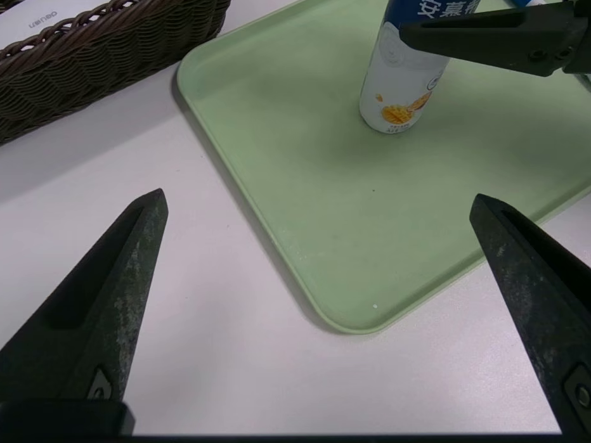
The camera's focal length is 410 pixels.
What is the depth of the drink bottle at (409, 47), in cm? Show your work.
True span ≈ 4.7 cm
Endpoints: (378, 32), (446, 66)
Span in the image = √((446 − 378)² + (66 − 32)²) = 76 px
Depth = focal length × true span / span in the image = 410 × 4.7 / 76 = 25.4 cm
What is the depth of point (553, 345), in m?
0.084
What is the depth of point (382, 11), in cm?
37.5
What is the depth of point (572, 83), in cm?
34.9
